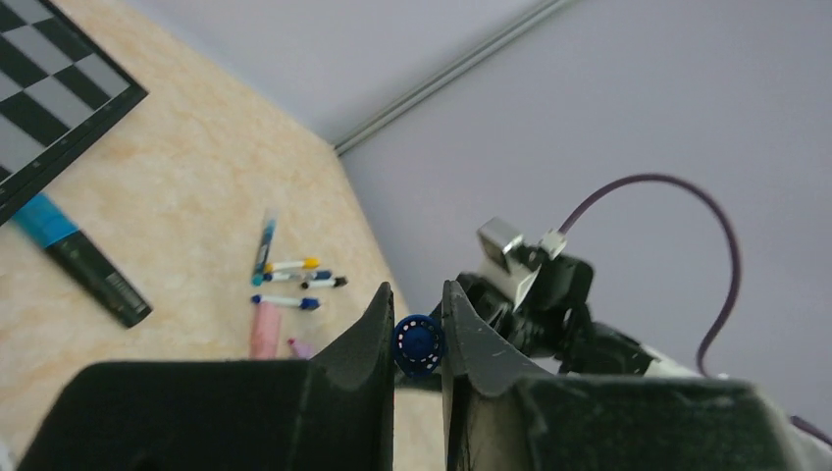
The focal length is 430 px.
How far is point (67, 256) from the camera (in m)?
0.274
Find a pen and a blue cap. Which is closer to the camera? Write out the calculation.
Pen: pixel (71, 249), depth ≈ 27.6 cm
Blue cap: pixel (417, 333), depth ≈ 11.3 cm
Compare the depths: 11.3 < 27.6
Closer to the camera: blue cap
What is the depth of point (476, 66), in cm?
93.3
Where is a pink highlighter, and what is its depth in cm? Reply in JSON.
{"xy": [267, 313], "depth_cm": 42.3}
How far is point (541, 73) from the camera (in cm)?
88.0
